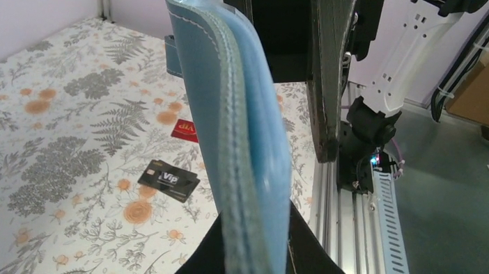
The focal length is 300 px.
How far apart are the red card located at (185, 131) and the black card located at (166, 178) in real space, point to point? Give it in centimetres. Round it.
About 12 cm.

need width of the black card located at (166, 178)
Give it in centimetres. Round it.
About 5 cm.

Camera distance of the red card located at (185, 131)? Give it in centimetres. Round it.
About 60 cm.

how long the black card located at (166, 178) is? Give it in centimetres. Round it.
About 9 cm.

Quick one: depth of the black card located at (166, 178)? Give it in centimetres. Round it.
About 51 cm.

